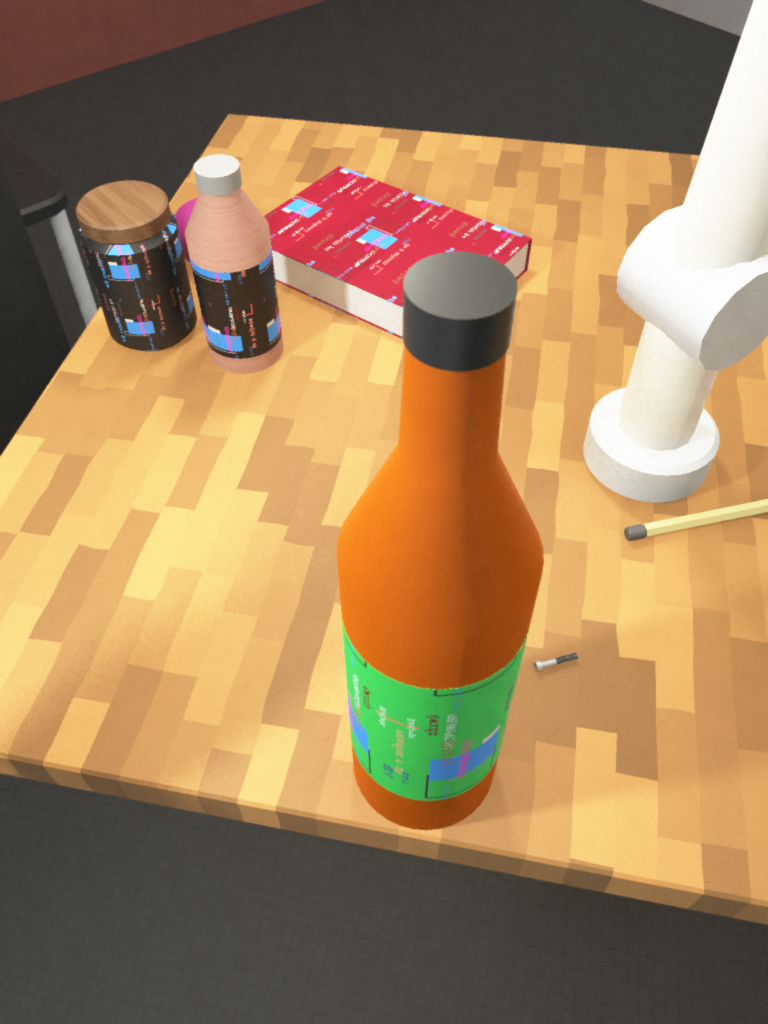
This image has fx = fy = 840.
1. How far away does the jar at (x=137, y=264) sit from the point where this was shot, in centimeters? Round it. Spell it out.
sixty centimetres
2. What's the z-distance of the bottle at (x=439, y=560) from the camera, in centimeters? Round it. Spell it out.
twenty-seven centimetres
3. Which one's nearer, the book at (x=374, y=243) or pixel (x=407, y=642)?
pixel (x=407, y=642)
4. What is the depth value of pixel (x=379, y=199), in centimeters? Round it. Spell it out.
seventy-five centimetres
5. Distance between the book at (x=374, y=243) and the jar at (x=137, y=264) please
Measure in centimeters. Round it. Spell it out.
twenty-one centimetres
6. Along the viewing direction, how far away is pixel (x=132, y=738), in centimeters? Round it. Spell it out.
forty-six centimetres
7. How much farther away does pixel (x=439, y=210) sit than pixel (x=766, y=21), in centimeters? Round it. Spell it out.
thirty-seven centimetres
